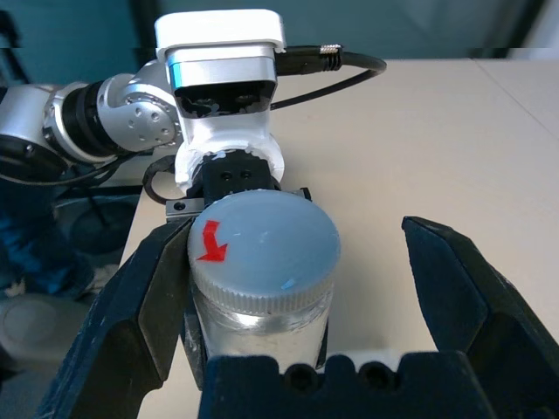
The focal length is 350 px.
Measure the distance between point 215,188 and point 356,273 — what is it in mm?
186

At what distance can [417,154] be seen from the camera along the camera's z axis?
456mm

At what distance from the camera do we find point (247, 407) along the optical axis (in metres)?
0.054

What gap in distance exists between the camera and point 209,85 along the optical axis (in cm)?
15.8

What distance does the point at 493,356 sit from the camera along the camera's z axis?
0.077 m

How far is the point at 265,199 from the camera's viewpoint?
0.124m

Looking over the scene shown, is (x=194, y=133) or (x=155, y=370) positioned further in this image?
(x=194, y=133)

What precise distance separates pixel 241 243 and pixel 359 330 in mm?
198

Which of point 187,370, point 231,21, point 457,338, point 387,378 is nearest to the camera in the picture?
point 387,378

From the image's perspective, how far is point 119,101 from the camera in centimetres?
27.6

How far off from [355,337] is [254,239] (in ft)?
0.635

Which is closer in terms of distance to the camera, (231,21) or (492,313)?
(492,313)

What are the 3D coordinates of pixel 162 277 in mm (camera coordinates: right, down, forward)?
(-29, 17, 87)

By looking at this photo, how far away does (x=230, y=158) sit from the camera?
0.193 m

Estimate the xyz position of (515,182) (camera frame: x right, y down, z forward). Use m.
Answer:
(0.290, -0.033, 0.411)

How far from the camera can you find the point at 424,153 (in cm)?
45.7

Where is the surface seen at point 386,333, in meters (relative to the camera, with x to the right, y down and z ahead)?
(0.088, 0.097, 0.269)

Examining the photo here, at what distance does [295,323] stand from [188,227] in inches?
1.87

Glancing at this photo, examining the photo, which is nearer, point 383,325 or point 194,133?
point 194,133

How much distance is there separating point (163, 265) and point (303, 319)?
0.153 feet

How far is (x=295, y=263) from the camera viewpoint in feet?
0.339

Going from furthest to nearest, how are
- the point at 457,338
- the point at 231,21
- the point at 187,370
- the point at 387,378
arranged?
1. the point at 187,370
2. the point at 231,21
3. the point at 457,338
4. the point at 387,378

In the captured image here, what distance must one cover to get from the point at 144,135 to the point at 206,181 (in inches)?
5.52
